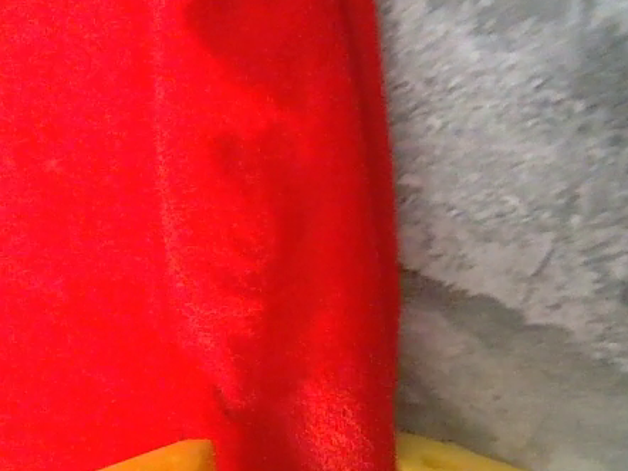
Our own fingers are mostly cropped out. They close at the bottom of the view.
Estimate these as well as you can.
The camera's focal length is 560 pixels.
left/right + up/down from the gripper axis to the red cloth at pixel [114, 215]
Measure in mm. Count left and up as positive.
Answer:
+37, +31
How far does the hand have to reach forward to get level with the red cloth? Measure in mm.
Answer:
36
